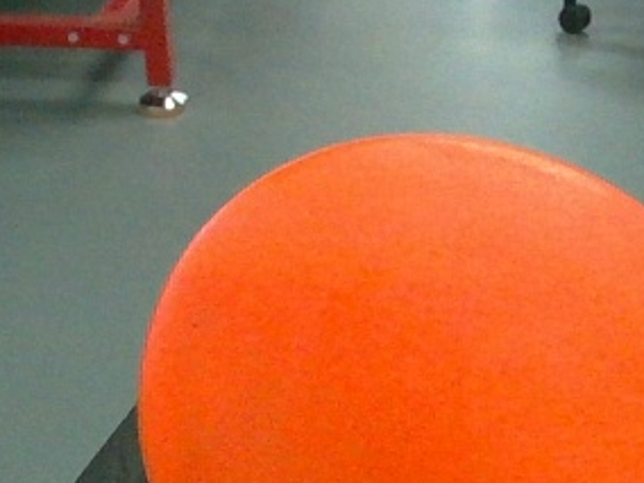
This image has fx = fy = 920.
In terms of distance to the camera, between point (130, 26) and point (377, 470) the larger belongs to point (130, 26).
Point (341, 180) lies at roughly 7.1 centimeters from the camera.
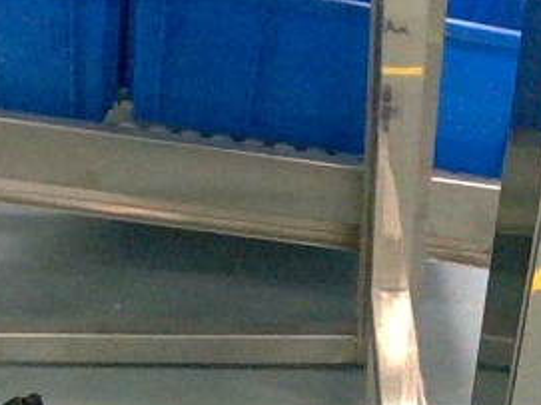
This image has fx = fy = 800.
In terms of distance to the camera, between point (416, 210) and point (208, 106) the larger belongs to point (208, 106).
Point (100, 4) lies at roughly 82.6 centimeters from the camera.
